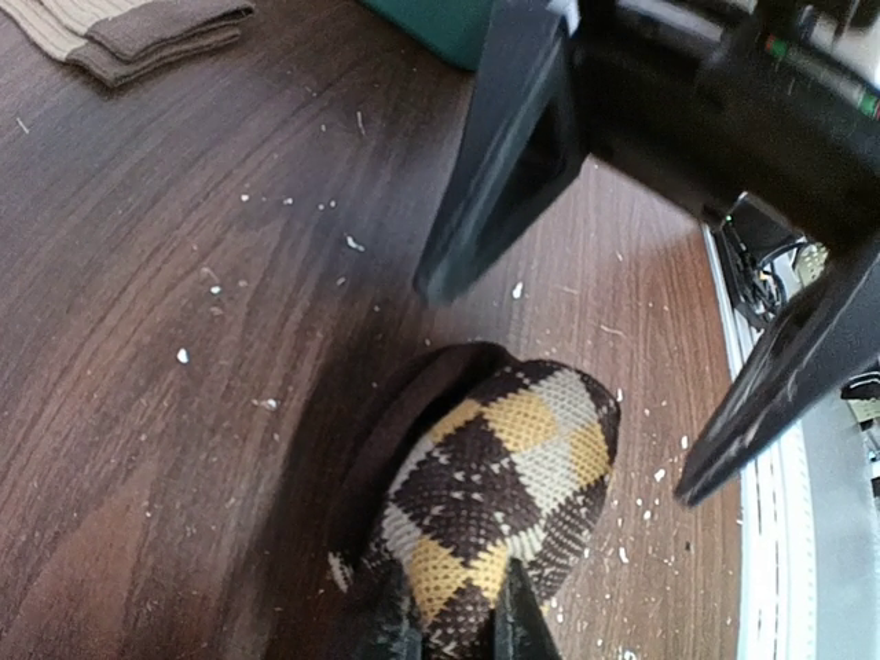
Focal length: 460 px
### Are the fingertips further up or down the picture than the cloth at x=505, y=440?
down

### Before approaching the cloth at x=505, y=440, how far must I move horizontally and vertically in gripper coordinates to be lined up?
right by 1.0 centimetres; up by 3.0 centimetres

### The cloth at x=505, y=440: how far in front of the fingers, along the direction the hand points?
1.3 centimetres

